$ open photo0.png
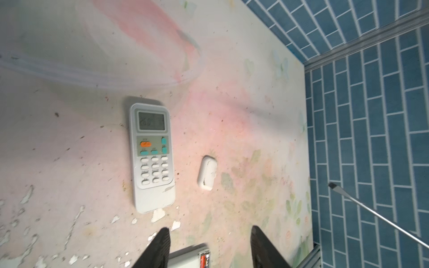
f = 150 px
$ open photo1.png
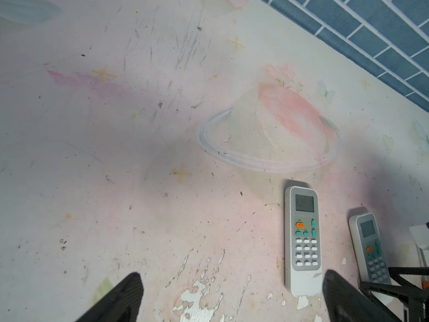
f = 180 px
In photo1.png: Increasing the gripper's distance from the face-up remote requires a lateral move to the left.
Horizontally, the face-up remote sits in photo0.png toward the left.
